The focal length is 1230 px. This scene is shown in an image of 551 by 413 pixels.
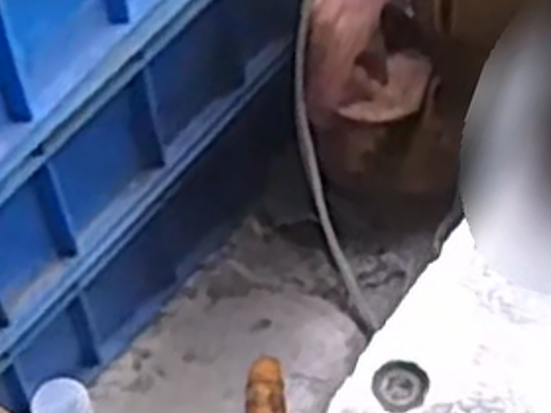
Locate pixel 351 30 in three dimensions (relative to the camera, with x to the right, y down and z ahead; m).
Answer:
(0.062, -0.141, 0.998)

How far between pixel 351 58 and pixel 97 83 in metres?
0.276

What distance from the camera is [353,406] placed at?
0.460 metres

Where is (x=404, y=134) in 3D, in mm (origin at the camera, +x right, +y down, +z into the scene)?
(104, -58, 994)

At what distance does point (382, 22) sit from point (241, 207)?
19.2cm

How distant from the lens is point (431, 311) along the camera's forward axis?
0.483m

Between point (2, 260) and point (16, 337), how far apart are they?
0.236 ft

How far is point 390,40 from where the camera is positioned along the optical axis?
3.249ft

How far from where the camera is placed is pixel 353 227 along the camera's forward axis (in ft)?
3.313

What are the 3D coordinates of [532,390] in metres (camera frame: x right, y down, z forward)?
(0.099, 0.071, 0.466)

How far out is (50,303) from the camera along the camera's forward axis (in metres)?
0.858

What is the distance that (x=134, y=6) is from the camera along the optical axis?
792mm

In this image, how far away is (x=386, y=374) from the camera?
0.468 m

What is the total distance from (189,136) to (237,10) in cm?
10.1

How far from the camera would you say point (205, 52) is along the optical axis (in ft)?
2.886

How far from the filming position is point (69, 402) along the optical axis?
0.844 m
